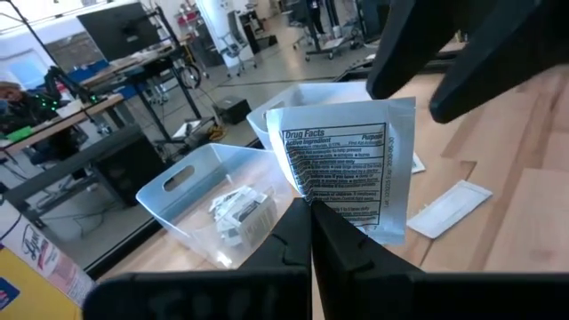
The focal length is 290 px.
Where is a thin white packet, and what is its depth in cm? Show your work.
Location: (342, 142)
Endpoints: (284, 171), (411, 171)
Span in pixels = 411 − 284 = 127 px
True span ≈ 4.5 cm
Distance from the camera = focal length × true span ÷ span in pixels = 290 × 4.5 ÷ 127 = 10.3 cm
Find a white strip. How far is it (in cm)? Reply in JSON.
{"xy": [467, 195], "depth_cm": 30.2}
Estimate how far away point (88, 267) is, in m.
0.405
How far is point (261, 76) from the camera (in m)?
4.471
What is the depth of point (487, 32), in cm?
8.6
